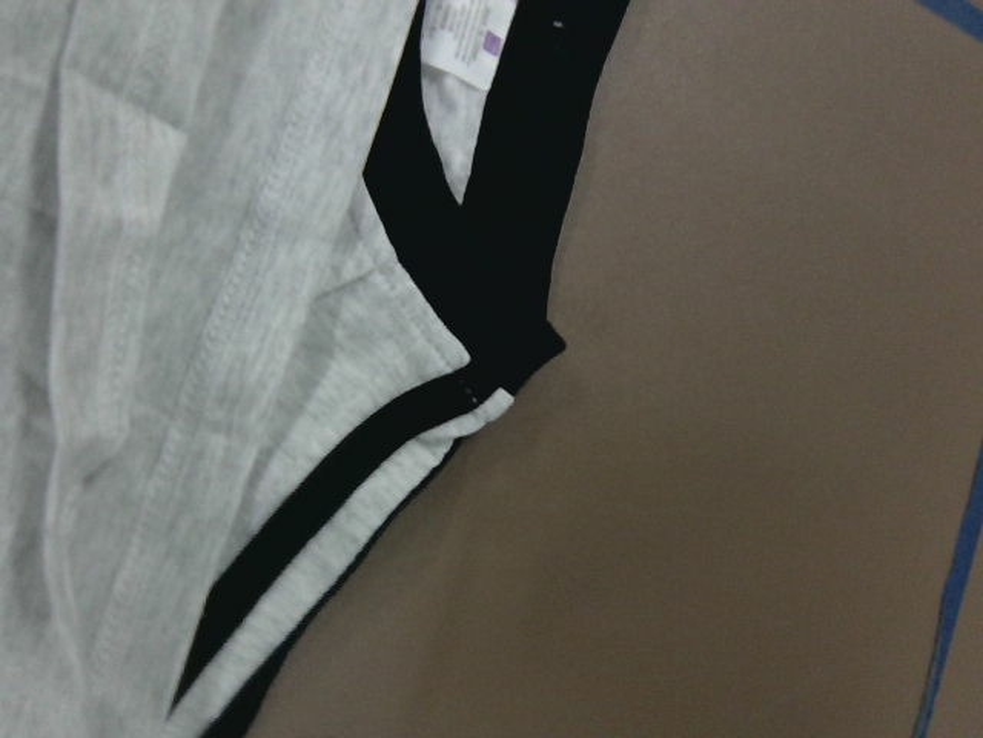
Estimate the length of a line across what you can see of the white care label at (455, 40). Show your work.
Physical size: about 2.2 cm
Endpoints: (423, 37), (502, 45)
Size in the image = sqrt((502 - 423)^2 + (45 - 37)^2) = 79 px
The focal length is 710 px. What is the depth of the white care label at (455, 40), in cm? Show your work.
Distance from the camera = focal length * physical size / size in the image = 710 * 2.2 / 79 = 19.8 cm
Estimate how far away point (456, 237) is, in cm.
19.0
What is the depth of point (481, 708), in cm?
19.9
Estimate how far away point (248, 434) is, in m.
0.176
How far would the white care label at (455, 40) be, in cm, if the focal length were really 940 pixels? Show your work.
Distance from the camera = focal length * physical size / size in the image = 940 * 2.2 / 79 = 26.2 cm
